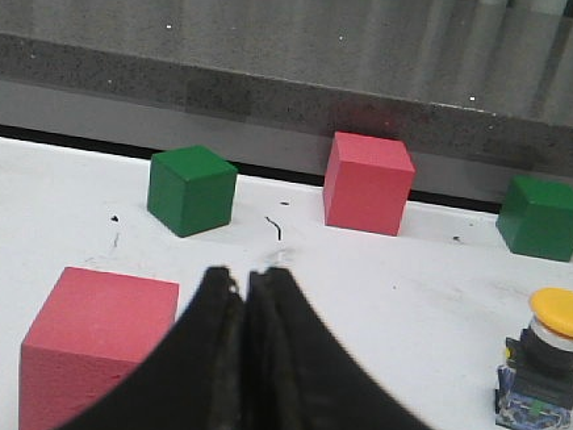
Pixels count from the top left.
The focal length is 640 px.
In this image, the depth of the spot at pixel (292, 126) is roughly 568 mm.
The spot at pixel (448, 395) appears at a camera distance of 386 mm.
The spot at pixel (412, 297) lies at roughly 465 mm from the camera.
